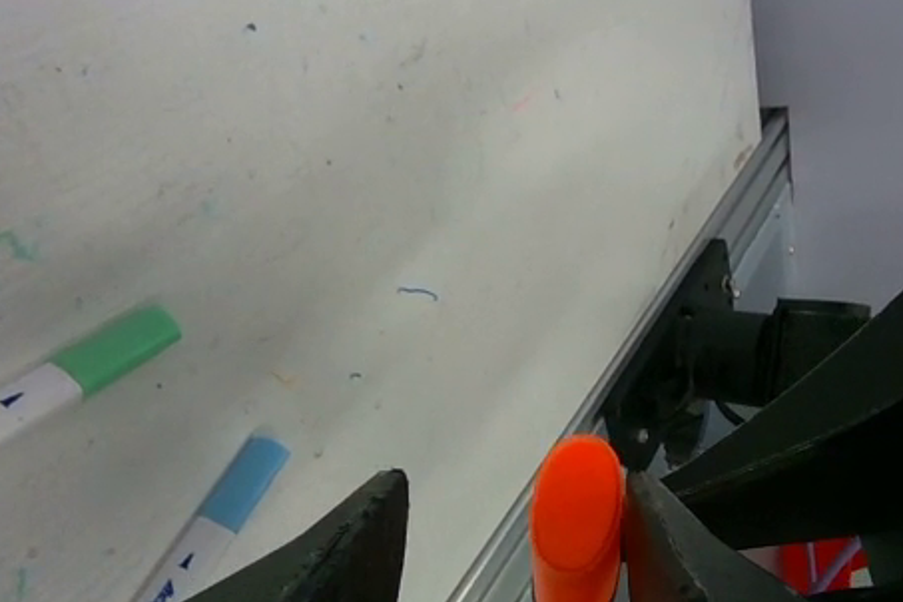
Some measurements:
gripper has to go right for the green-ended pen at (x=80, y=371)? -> no
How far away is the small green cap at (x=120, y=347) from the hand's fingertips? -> 12.3 cm
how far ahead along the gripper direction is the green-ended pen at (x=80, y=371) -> 4.4 cm
